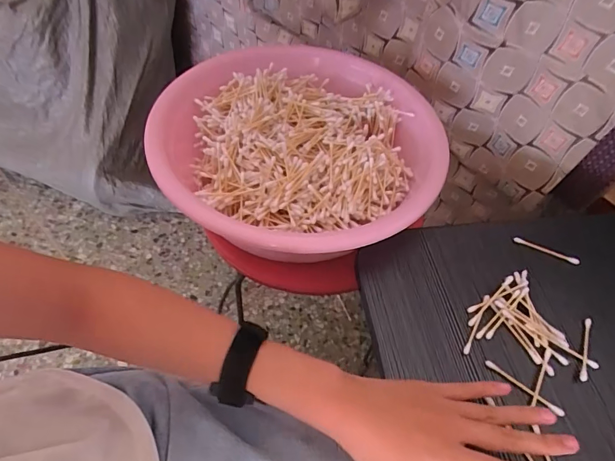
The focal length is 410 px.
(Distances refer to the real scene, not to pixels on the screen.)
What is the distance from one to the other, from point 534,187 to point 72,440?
64.3cm

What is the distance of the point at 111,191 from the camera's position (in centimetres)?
91.5

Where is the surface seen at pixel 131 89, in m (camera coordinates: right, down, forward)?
(-0.378, -0.303, 0.873)

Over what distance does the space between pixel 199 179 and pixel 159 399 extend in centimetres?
25.6

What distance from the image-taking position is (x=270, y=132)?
479 mm

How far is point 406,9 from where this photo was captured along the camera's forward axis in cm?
62.5

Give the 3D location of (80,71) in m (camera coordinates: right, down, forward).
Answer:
(-0.437, -0.306, 0.784)

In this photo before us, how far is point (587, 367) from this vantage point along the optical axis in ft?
1.204

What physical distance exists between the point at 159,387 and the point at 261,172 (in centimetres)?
24.6

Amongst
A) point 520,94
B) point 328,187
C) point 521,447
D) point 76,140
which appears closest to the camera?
point 521,447

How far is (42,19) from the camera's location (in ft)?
2.442

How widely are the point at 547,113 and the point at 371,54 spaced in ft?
0.997

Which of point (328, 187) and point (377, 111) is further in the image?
point (377, 111)

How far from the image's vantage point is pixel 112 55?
0.836 m

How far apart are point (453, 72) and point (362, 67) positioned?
13.2 cm

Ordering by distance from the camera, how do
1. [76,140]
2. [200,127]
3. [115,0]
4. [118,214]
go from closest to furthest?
[200,127] → [115,0] → [76,140] → [118,214]

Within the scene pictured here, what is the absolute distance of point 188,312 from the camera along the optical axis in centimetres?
31.2

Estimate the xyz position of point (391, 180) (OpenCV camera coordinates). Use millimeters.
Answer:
(98, -58, 473)

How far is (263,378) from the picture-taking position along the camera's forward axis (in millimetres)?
300

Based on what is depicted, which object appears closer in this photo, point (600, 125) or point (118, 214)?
point (600, 125)

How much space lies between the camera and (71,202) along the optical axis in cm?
104.8

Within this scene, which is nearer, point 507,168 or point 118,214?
point 507,168

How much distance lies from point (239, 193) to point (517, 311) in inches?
11.96
